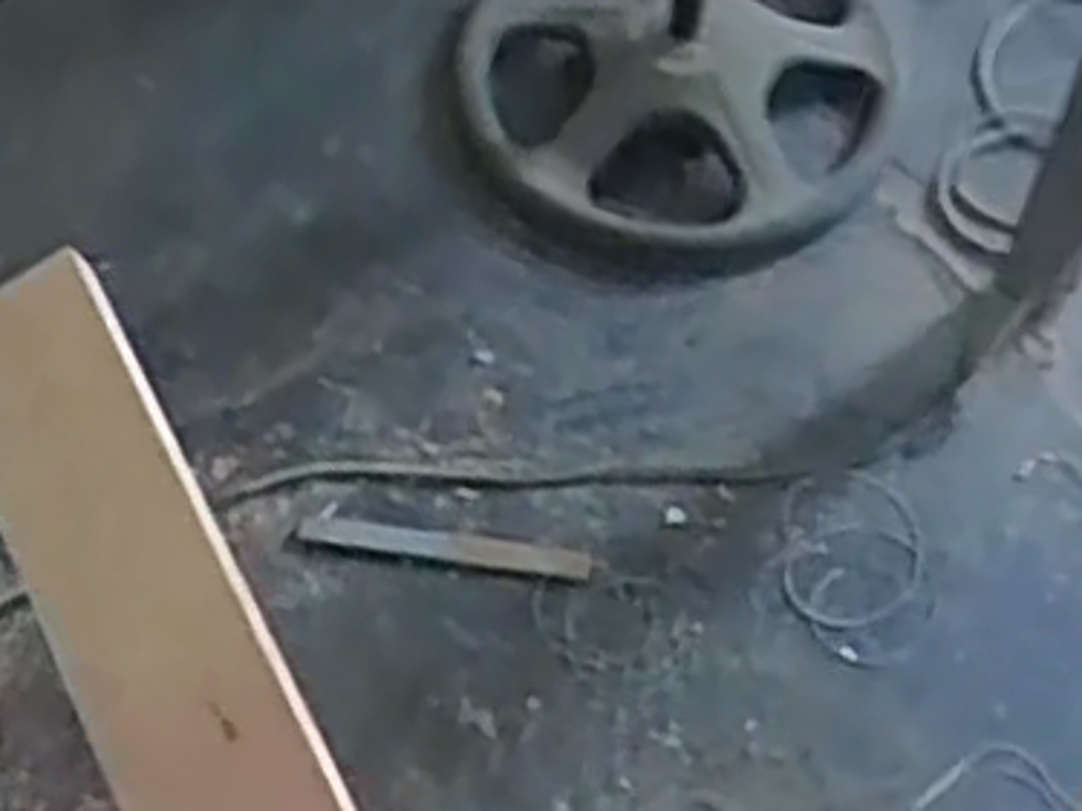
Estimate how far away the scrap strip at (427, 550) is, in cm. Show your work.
Edges: (296, 528), (594, 569)
True span ≈ 28.4 cm
Apparent span = √((594 - 296)² + (569 - 528)²) = 301 px
Focal length ≈ 1760 px
Depth = focal length · true span / apparent span = 1760 · 28.4 / 301 = 166.1 cm
